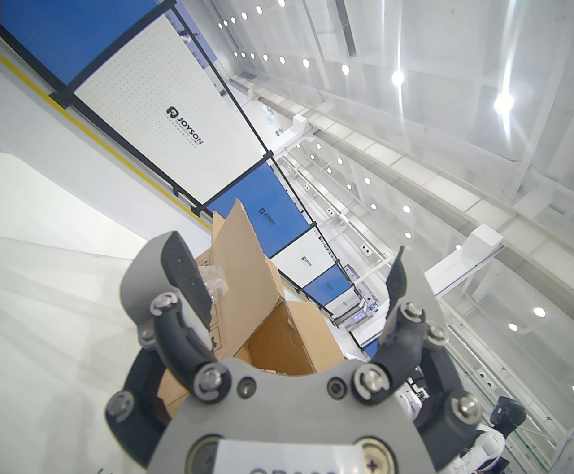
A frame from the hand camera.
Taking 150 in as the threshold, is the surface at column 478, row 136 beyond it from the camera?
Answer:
Yes.
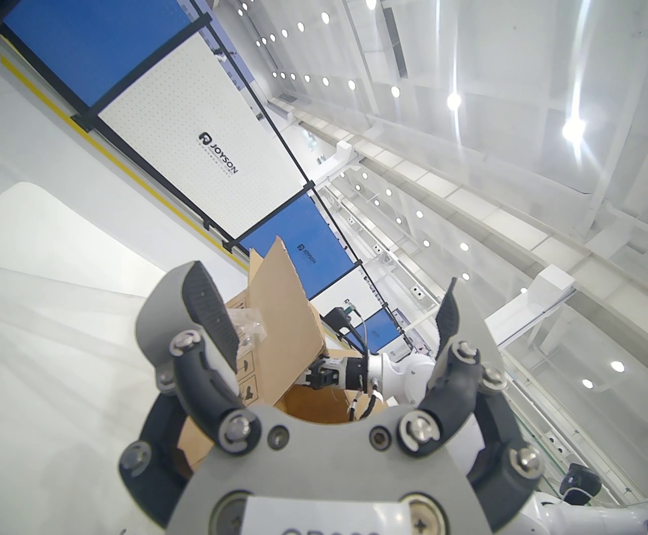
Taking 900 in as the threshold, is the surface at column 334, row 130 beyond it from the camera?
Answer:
No.
